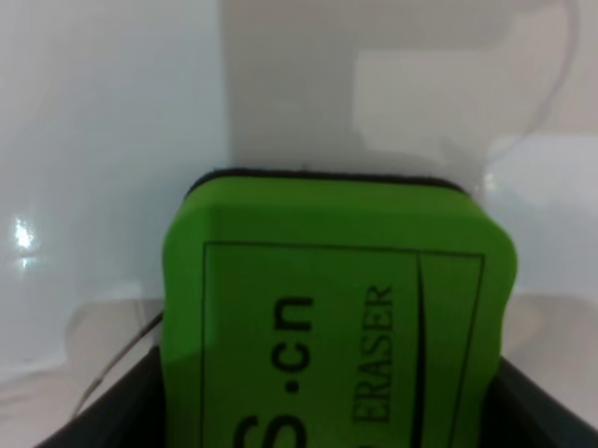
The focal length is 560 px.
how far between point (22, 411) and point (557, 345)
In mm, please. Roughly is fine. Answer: 116 mm
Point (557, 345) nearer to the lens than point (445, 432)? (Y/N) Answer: N
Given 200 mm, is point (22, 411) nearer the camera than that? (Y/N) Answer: Y
